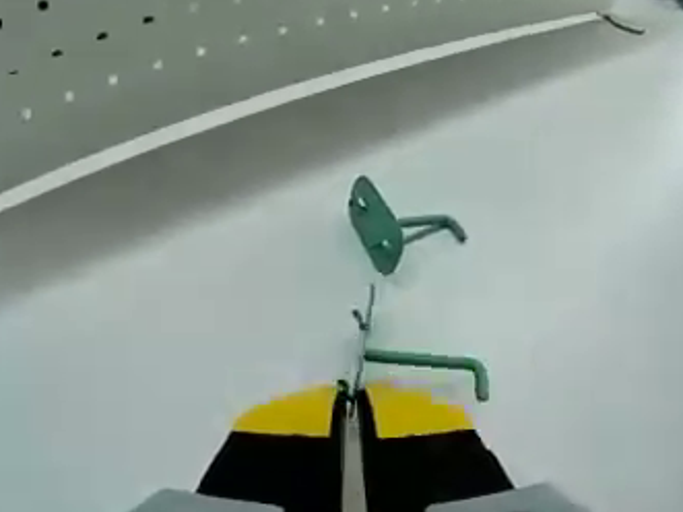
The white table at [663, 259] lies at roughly 17cm from the camera.
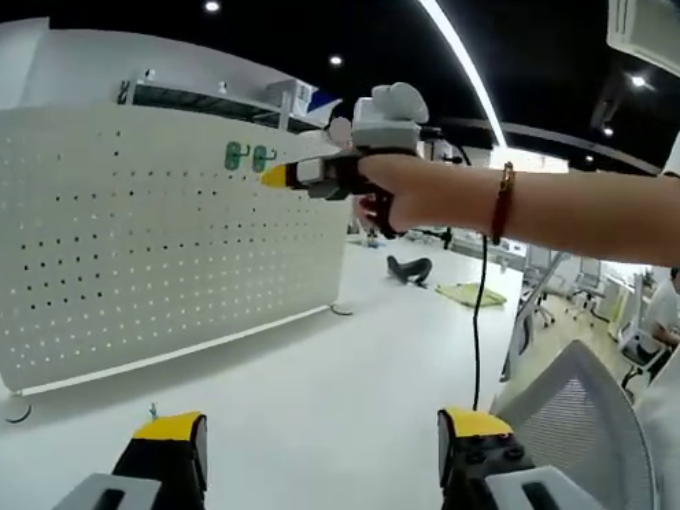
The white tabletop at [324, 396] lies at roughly 37cm from the camera.
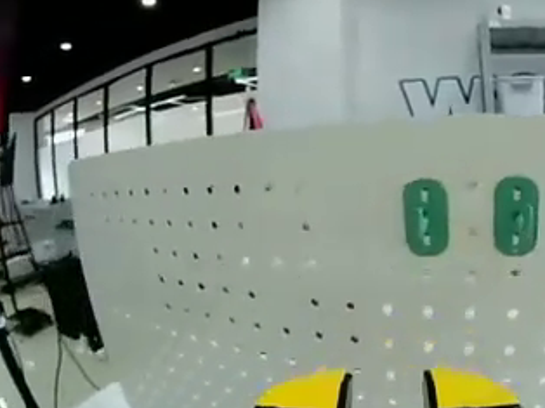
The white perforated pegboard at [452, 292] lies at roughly 19cm from the camera.
